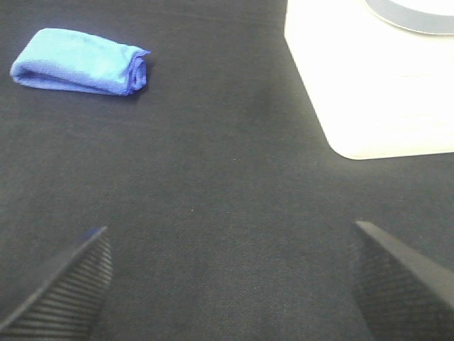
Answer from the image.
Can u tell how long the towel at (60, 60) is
171 mm

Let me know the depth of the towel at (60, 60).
498 mm

